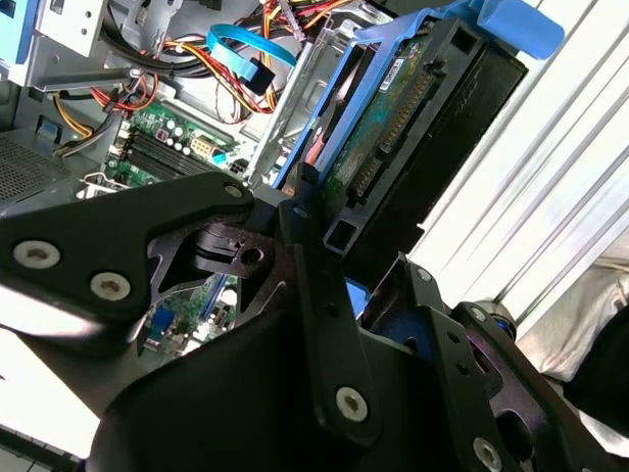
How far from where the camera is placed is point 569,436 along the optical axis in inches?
3.39

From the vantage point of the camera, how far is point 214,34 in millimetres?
214

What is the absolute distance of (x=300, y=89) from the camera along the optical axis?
0.853 feet

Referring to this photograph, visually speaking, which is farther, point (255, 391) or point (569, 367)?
point (569, 367)

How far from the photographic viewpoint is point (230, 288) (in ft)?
1.53

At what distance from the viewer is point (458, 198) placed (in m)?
0.43

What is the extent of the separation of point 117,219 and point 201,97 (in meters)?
0.35

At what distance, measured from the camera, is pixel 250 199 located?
0.358 ft

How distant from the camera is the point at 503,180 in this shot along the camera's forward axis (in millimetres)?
420

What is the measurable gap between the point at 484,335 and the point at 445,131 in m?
0.06

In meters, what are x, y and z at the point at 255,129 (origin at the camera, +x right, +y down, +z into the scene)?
(-0.059, -0.107, 0.403)

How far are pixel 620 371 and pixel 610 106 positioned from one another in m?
0.53

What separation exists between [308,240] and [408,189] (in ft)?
0.12

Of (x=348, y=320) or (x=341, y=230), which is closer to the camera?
(x=348, y=320)

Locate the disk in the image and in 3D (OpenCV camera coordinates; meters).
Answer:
(392, 126), at (0.022, -0.032, 0.116)

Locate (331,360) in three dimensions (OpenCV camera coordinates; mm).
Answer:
(3, 22, 71)

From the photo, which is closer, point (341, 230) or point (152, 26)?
point (341, 230)

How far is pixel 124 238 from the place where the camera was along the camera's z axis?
76mm
